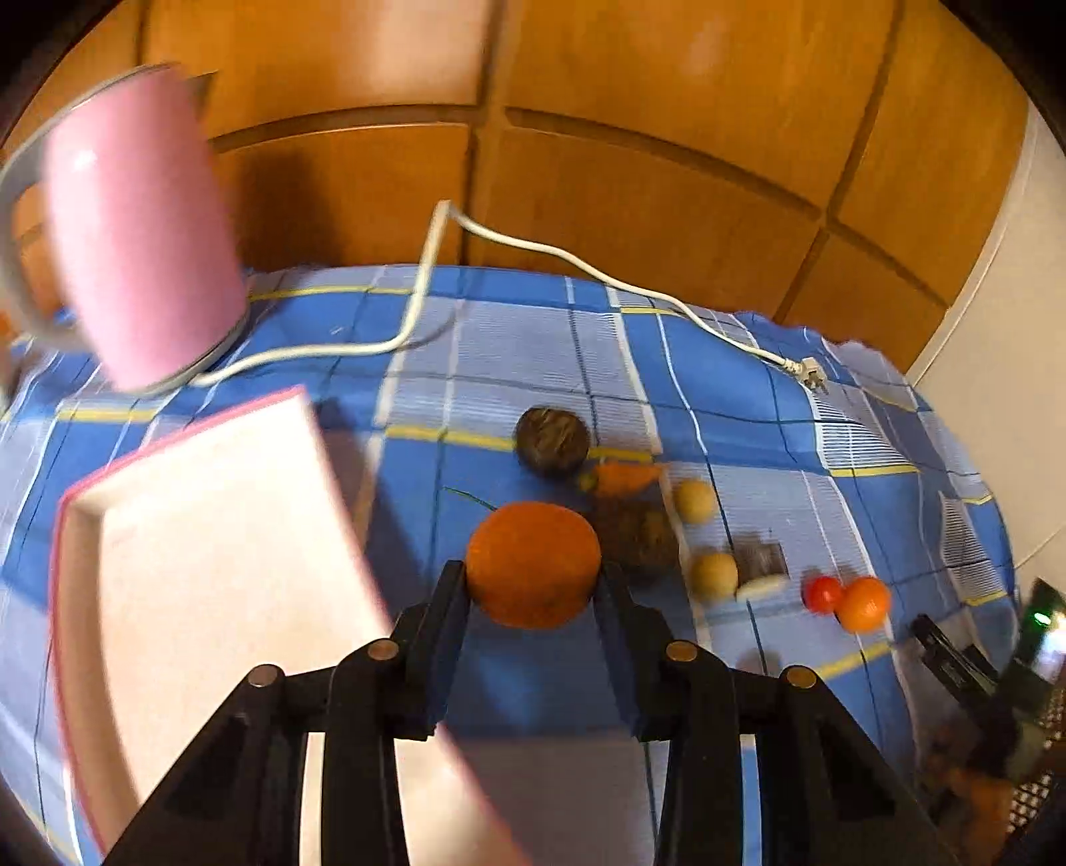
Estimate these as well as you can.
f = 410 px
<question>Someone wants to drag the red tomato @ (823, 593) to the blue checked cloth @ (507, 320). Do they drag it right or left in the picture?</question>
<answer>left</answer>
<question>To get the plug over to the blue checked cloth @ (507, 320), would it have to go right or left in the image?</question>
<answer>left</answer>
<question>Can you tell me if the blue checked cloth @ (507, 320) is right or left of the small mandarin in this shot?</question>
<answer>left</answer>
<question>To bring the blue checked cloth @ (507, 320) over to the small mandarin, does the robot need to move it down or up in the image?</question>
<answer>down</answer>
